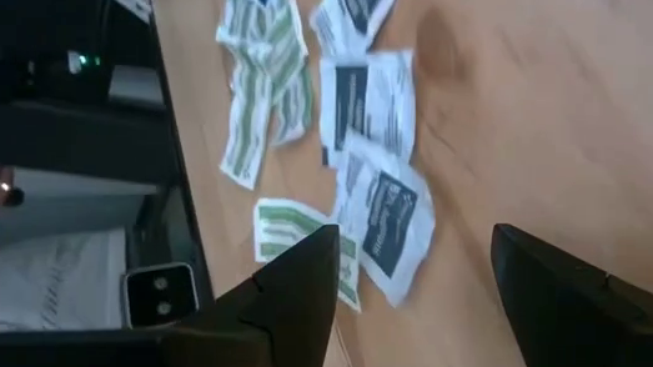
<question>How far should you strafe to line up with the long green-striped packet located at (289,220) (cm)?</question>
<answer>5.9 cm left.</answer>
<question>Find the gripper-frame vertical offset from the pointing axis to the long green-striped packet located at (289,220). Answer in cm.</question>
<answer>4.2 cm down.</answer>
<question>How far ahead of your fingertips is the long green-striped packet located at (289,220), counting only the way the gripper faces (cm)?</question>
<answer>Approximately 9.0 cm.</answer>
